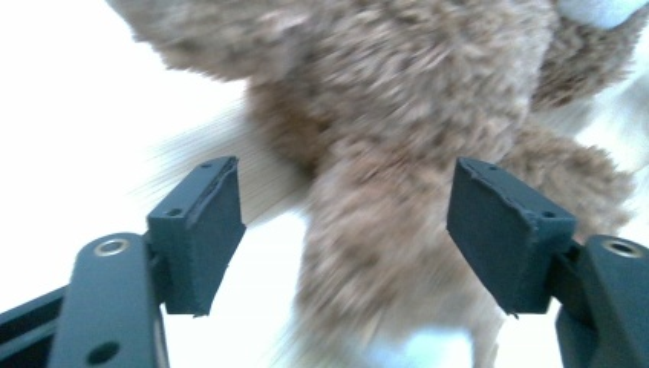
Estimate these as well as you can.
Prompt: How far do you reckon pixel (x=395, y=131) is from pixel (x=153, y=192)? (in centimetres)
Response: 12.8 centimetres

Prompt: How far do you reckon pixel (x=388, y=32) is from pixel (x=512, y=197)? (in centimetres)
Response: 10.2 centimetres

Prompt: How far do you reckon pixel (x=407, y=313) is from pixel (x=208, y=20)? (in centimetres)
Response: 16.0 centimetres

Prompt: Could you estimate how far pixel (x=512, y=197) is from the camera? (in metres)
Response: 0.081 metres

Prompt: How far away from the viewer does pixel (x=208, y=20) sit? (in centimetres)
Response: 14.0 centimetres

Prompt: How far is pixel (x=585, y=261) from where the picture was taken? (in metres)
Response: 0.065 metres

